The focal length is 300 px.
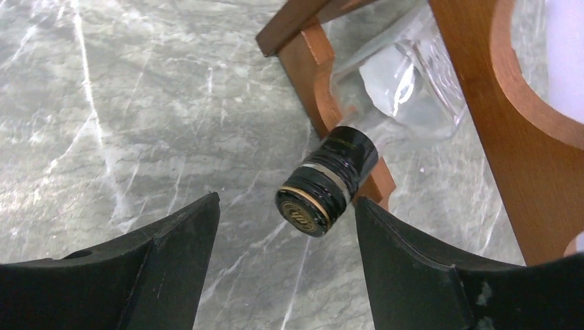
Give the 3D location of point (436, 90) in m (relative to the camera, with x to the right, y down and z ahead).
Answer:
(0.073, -0.038, 0.155)

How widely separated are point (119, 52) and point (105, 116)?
0.120 feet

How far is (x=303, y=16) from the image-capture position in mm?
158

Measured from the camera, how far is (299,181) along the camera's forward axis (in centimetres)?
12.6

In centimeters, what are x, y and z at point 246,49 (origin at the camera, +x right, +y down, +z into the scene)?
(-3.4, -7.6, 19.9)

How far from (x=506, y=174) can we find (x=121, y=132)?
189 mm

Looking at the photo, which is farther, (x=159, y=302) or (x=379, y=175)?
(x=379, y=175)

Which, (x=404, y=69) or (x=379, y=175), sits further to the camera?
(x=379, y=175)

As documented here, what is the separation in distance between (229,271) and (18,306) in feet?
0.49

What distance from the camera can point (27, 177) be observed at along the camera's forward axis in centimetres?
14.3

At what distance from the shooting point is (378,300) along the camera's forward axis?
10.5 cm

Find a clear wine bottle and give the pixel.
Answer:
(406, 90)

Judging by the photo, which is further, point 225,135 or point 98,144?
point 225,135

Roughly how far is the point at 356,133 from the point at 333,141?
1.3 centimetres

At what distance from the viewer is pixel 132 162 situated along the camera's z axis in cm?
16.4

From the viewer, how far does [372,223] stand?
0.370 feet

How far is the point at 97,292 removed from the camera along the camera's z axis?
6.0 cm

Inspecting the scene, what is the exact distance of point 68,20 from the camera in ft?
0.50
